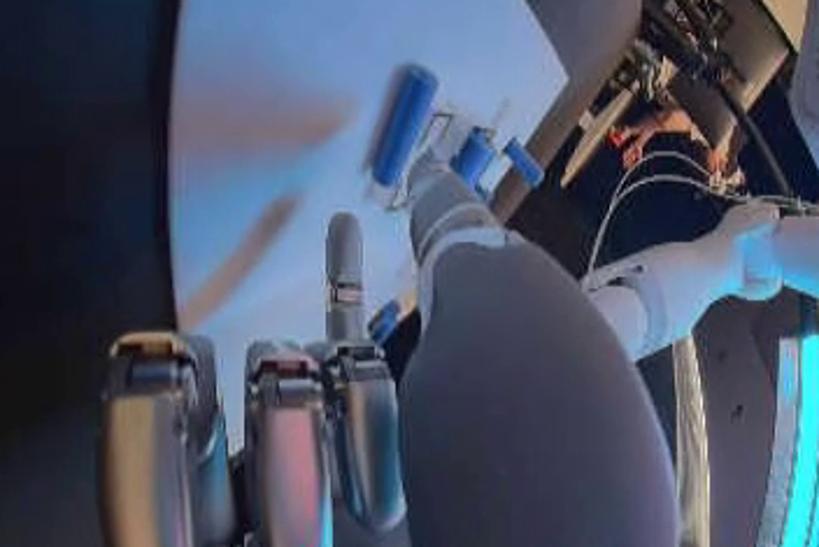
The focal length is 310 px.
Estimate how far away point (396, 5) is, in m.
0.097
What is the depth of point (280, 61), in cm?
8.3
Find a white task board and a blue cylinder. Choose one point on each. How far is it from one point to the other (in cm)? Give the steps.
White task board: pixel (289, 96), depth ≈ 9.5 cm
Blue cylinder: pixel (410, 112), depth ≈ 12.6 cm
Difference across the image ≈ 4.3 cm
Depth difference = 12.6 − 9.5 = 3.1 cm
Total distance = √(difference across the image² + depth difference²) = √(4.3² + 3.1²) = 5.3 cm
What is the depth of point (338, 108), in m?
0.115
